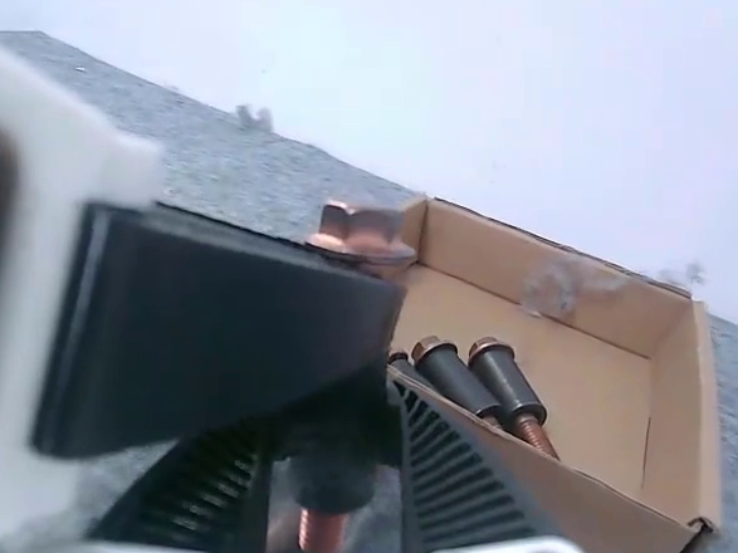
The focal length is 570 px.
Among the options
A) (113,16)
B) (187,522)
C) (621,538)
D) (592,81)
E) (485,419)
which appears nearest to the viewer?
(187,522)

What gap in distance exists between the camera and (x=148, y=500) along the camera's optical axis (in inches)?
3.33

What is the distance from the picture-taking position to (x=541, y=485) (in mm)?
166

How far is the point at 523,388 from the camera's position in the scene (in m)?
0.219

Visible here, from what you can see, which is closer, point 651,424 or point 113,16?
point 651,424

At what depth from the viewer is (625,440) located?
0.767 ft

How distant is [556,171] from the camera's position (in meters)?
0.400

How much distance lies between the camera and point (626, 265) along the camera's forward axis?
0.398 metres

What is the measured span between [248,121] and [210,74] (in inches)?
2.18

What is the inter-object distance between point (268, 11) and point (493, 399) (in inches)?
15.22

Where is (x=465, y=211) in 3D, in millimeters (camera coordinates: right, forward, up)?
(54, 314, 36)

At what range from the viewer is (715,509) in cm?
15.5

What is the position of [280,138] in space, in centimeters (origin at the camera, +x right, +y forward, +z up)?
(-7.6, 49.2, 12.0)

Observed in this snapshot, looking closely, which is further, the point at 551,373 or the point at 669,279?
the point at 669,279

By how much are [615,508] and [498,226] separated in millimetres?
174

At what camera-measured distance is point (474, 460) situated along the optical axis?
9.7cm

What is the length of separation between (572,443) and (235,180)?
0.881 feet
